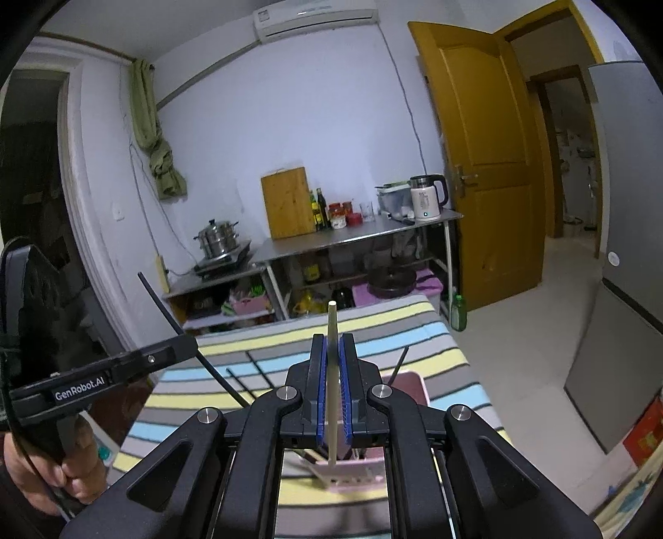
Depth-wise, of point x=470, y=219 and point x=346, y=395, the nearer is point x=346, y=395.
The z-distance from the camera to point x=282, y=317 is one hundred forty-eight centimetres.
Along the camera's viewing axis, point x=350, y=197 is one hundred sixty-five centimetres out.
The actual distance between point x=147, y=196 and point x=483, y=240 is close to two hundred twenty-three centimetres.
